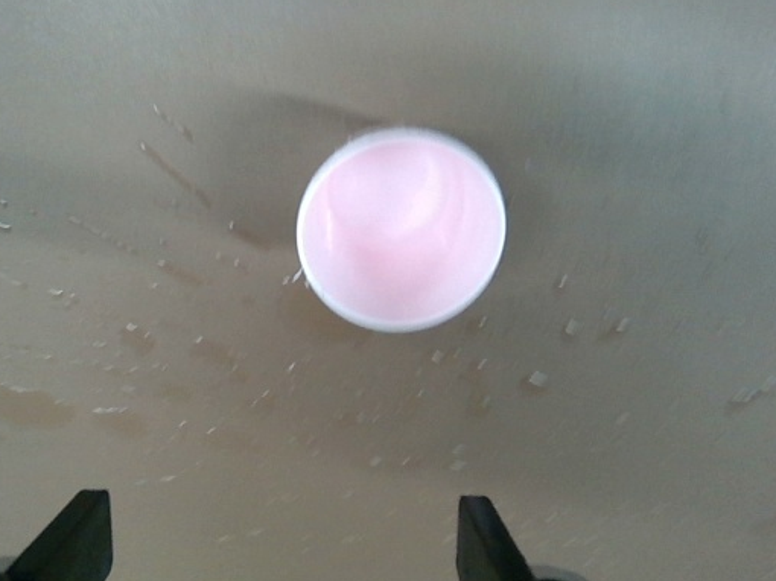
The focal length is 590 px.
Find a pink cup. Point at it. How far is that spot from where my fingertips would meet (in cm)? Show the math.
Where the fingertips would meet: at (285, 527), depth ≈ 16.4 cm
Pink cup: at (400, 215), depth ≈ 29.4 cm
Forward = object depth - fingertip depth = 29.4 - 16.4 = 13.0 cm
Right of the fingertips ≈ 4.9 cm
Down from the fingertips ≈ -10.7 cm
Distance = √(forward² + right² + down²) = √(13.0² + 4.9² + (-10.7)²) = 17.5 cm
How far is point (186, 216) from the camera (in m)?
0.303
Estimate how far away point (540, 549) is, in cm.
40.2
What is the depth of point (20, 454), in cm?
37.2
